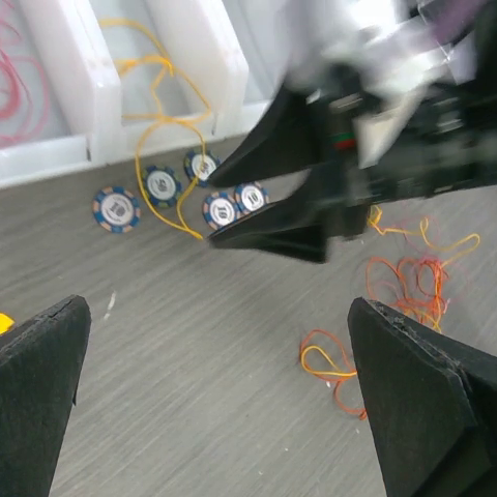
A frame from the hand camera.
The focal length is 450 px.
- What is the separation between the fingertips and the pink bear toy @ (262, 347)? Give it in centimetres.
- no pink bear toy visible
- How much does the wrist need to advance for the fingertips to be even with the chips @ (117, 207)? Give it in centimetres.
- 19.2 cm
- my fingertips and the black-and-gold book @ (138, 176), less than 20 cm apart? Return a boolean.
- not in this picture
